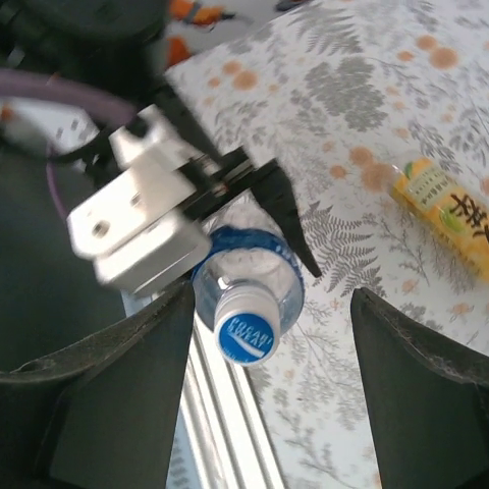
### To stop the yellow bottle at (486, 243) from being pushed sideways into the cap at (247, 320), which side of the yellow bottle at (486, 243) should a stopper go on, right or left, as the camera sees it?
left

### If you widened the canvas to add room next to the cap at (247, 320) on the side away from the yellow bottle at (486, 243), which edge would you extend, left or right?
left

### Would an on-camera flash light the cap at (247, 320) less strongly than the yellow bottle at (486, 243)?
no

### Imagine walking toward the camera from a point far beyond both objects along its line of sight. Which would you reach first, the cap at (247, 320) or the yellow bottle at (486, 243)?
the yellow bottle

